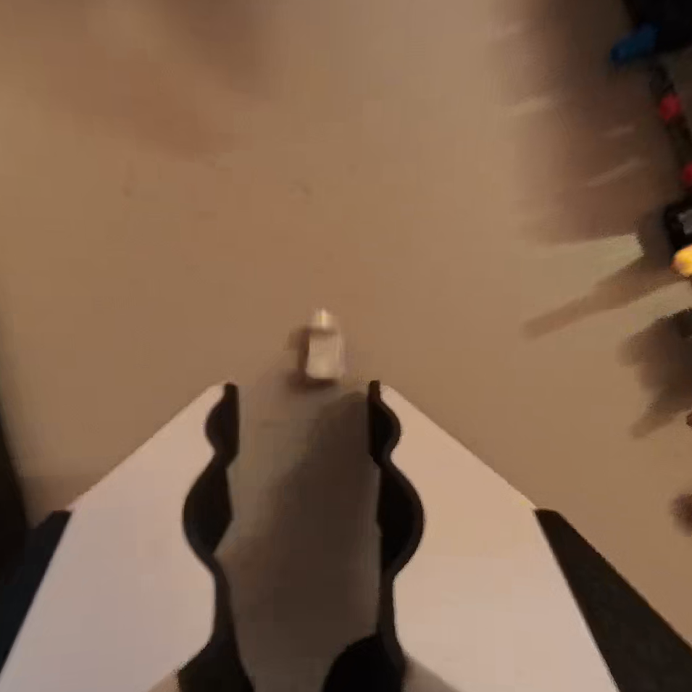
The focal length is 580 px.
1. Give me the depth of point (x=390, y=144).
~16.3 cm.
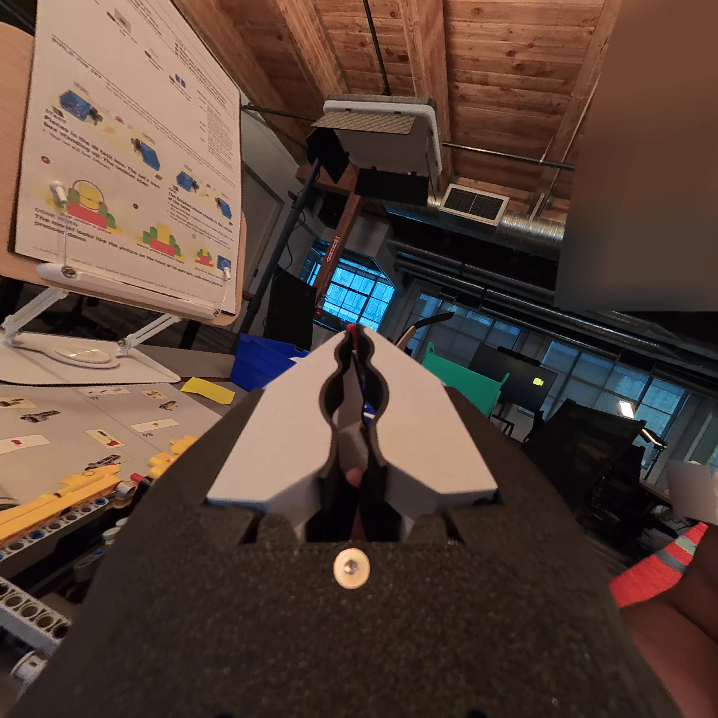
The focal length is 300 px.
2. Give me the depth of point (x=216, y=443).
~7.6 cm.
